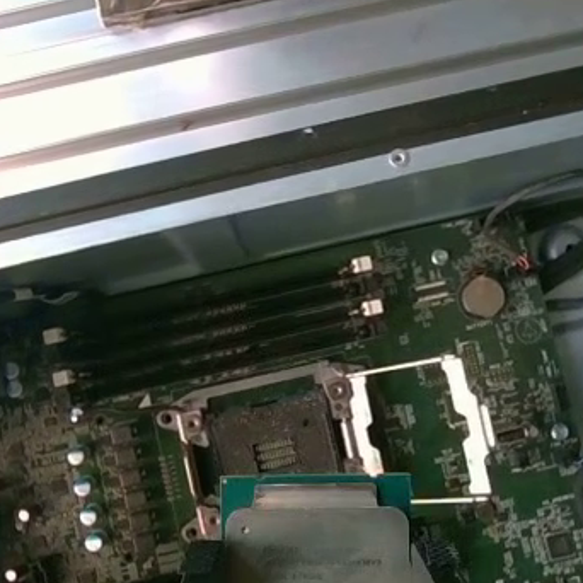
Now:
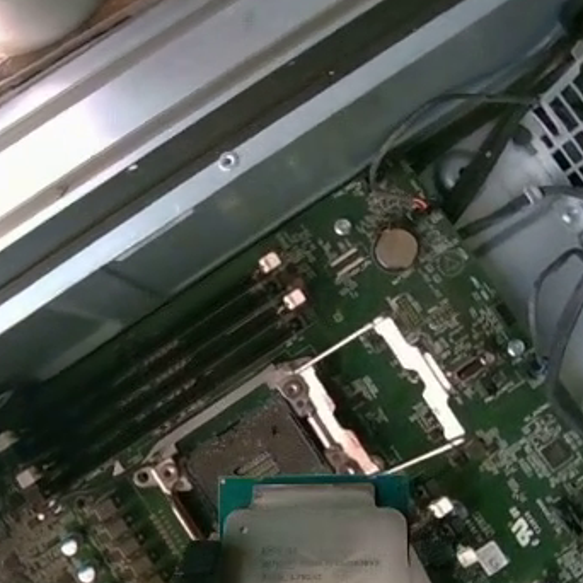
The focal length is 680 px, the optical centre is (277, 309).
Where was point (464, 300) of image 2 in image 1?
[527, 369]
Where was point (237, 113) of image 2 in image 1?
[423, 117]
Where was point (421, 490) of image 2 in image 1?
[423, 530]
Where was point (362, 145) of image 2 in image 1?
[492, 188]
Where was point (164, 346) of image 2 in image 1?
[231, 305]
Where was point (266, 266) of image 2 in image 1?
[357, 267]
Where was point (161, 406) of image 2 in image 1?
[208, 359]
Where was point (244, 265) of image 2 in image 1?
[334, 258]
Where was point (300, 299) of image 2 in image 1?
[378, 309]
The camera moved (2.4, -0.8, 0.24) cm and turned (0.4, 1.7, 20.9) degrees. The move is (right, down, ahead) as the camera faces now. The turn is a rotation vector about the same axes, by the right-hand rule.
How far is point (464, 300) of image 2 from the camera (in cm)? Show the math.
Same point in image 1: (527, 369)
Lens distortion: small
Corrected for the turn = (527, 369) rotated by (-0.4, -1.7, -20.9) degrees = (511, 284)
Disparity in x = 511 - 464 = 47 px
Pixels from centre = 511 - 277 = 234 px
Depth = (focal length * move right - pixels from centre * move ahead) / disparity = (680 * 2.4 - 234 * 0.24) / 47 = (1632 - 56.16) / 47 = 1575.84 / 47 = 33.5 cm
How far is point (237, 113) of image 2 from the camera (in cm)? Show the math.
Same point in image 1: (423, 117)
Lens distortion: small
Corrected for the turn = (423, 117) rotated by (-0.4, -1.7, -20.9) degrees = (326, 87)
Disparity in x = 326 - 237 = 89 px
Pixels from centre = 326 - 277 = 49 px
Depth = (focal length * move right - pixels from centre * move ahead) / disparity = (680 * 2.4 - 49 * 0.24) / 89 = (1632 - 11.76) / 89 = 1620.24 / 89 = 18.2 cm
